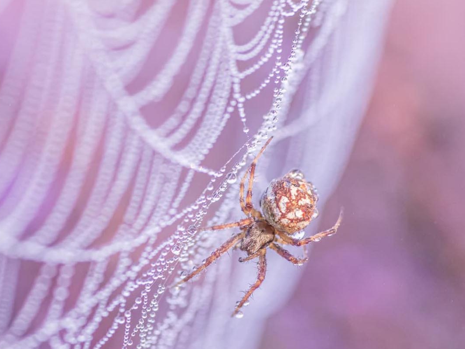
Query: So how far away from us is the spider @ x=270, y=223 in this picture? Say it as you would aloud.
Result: Seven centimetres
